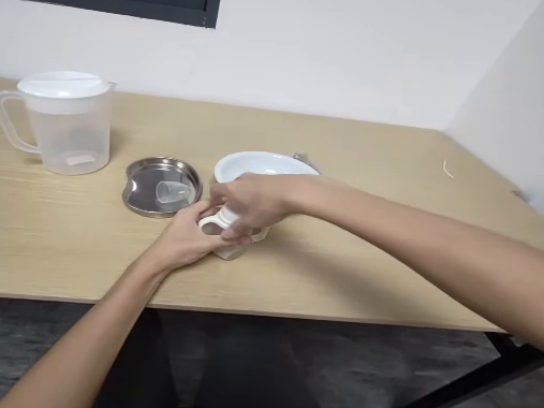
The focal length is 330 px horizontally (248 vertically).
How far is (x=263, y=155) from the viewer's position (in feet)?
2.023

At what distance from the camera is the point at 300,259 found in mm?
531

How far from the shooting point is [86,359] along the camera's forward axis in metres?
0.330

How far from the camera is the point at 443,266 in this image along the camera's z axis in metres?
0.277

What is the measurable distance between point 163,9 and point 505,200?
105.5 centimetres

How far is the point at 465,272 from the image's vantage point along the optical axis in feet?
0.886

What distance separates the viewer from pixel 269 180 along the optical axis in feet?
1.168

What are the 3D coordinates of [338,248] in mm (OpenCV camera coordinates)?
(98, 83, 553)

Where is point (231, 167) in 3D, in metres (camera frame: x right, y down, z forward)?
(-0.074, -0.088, 0.598)

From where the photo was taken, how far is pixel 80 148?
22.27 inches

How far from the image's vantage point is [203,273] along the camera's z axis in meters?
0.485

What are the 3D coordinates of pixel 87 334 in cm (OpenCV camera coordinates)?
(-17.8, 16.2, 34.3)

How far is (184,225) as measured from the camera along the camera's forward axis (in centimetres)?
43.7

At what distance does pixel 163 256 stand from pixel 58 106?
352 mm

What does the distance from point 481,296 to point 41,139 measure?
0.628 metres
